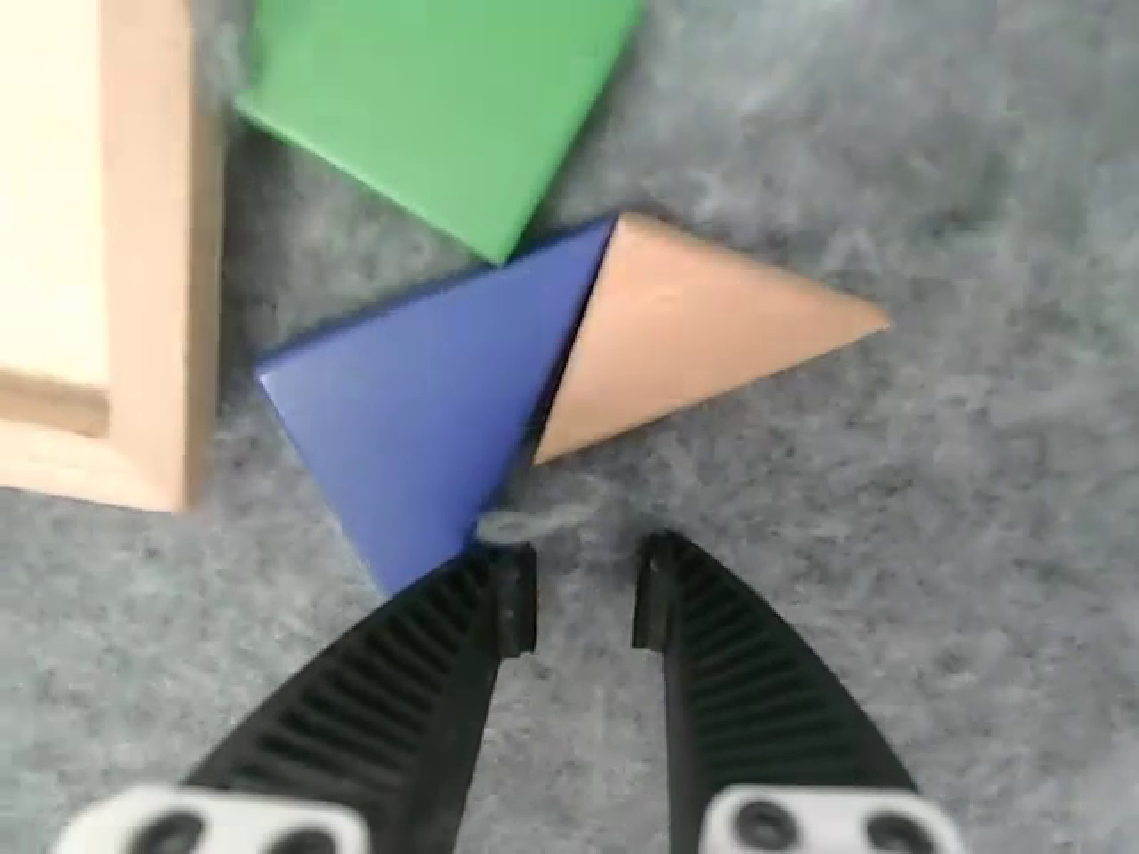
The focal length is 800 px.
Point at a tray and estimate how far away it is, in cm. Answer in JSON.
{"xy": [107, 232], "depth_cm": 9.9}
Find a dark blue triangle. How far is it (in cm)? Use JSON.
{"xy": [445, 401], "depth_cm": 11.2}
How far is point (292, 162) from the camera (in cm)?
10.7
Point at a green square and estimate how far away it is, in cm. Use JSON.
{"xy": [445, 98], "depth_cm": 9.5}
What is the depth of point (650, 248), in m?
0.103
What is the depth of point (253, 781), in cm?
7.9
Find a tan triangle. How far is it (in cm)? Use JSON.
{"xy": [694, 330], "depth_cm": 10.8}
